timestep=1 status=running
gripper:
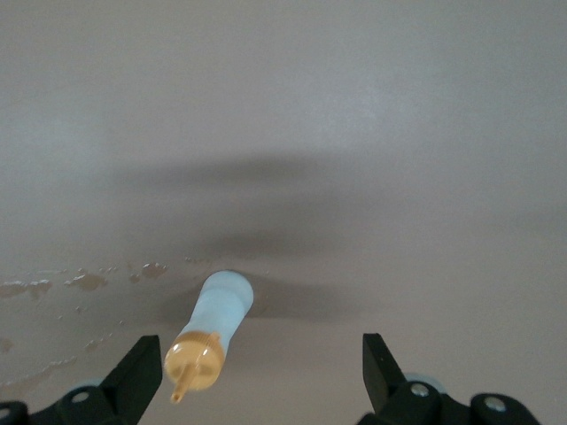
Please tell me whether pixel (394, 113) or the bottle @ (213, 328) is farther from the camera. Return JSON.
{"estimate": "pixel (394, 113)"}
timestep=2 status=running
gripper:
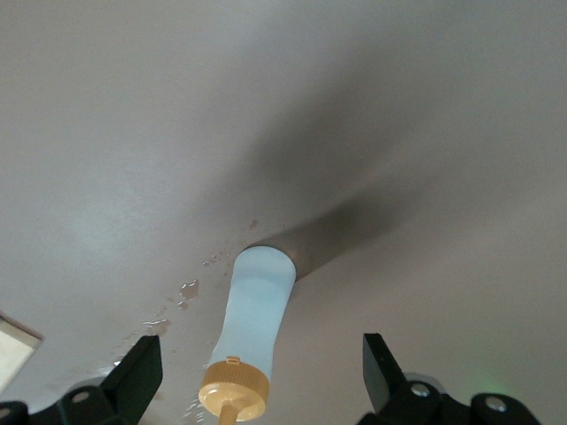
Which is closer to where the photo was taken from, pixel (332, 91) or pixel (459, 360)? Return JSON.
{"estimate": "pixel (332, 91)"}
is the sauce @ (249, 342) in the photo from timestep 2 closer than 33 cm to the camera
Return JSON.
{"estimate": true}
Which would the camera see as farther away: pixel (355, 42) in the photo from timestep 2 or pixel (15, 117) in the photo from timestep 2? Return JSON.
{"estimate": "pixel (15, 117) in the photo from timestep 2"}
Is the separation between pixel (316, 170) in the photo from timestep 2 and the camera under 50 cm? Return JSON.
{"estimate": true}
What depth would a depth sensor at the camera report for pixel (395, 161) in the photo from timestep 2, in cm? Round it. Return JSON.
{"estimate_cm": 31}
